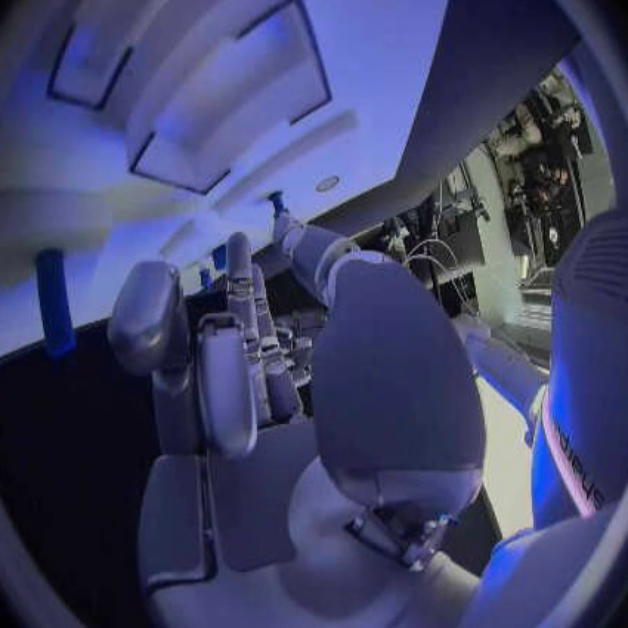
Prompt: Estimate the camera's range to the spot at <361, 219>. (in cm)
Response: around 40.8 cm

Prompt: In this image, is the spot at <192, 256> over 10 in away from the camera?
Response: no

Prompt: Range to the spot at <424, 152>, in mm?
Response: around 185 mm

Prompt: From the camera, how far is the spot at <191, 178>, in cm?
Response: around 6.4 cm

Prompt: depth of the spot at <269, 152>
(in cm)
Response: around 9.9 cm

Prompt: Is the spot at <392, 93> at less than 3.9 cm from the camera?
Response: no

